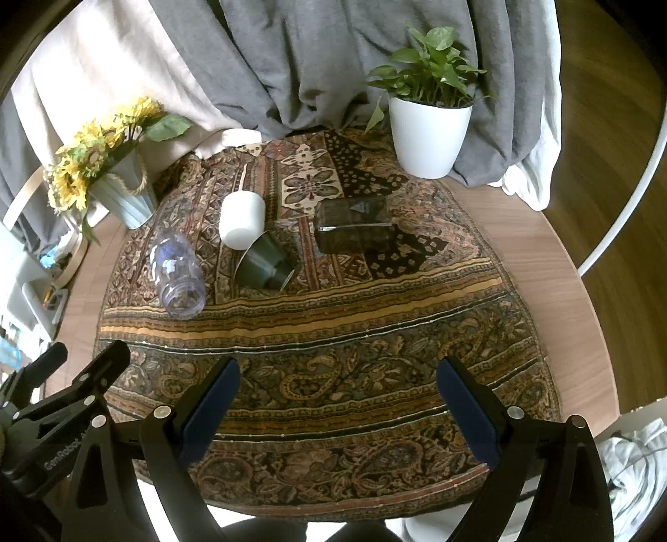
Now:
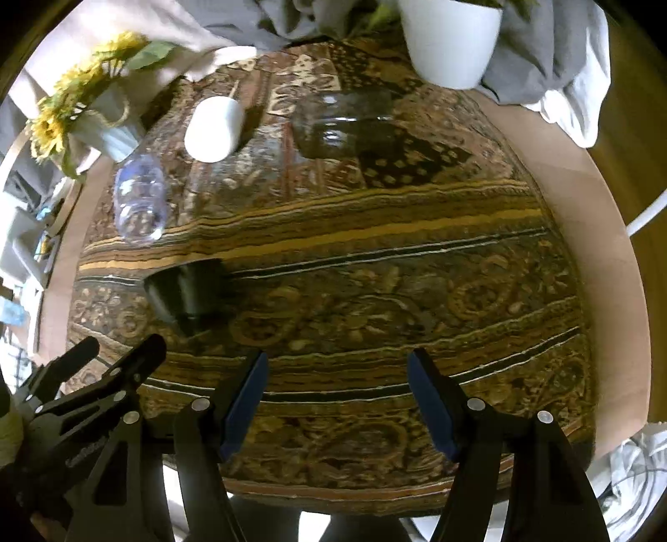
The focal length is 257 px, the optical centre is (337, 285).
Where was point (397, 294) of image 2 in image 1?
[402, 355]
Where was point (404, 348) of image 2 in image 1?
[412, 390]
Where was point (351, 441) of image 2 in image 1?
[382, 458]
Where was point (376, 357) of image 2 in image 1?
[393, 398]
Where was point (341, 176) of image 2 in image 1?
[353, 269]
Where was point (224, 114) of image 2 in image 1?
[249, 207]
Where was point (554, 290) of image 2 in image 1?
[513, 336]
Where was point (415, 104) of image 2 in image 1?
[402, 199]
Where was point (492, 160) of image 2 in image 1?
[463, 244]
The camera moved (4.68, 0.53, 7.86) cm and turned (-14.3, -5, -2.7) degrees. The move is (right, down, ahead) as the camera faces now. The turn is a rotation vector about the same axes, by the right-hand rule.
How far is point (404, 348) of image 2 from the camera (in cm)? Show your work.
Same point in image 1: (412, 390)
Lens distortion: too large to triangulate
Depth ≈ 17.1 cm
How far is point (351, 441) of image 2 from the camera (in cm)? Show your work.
Same point in image 1: (382, 458)
Lens distortion: too large to triangulate
Depth ≈ 15.5 cm
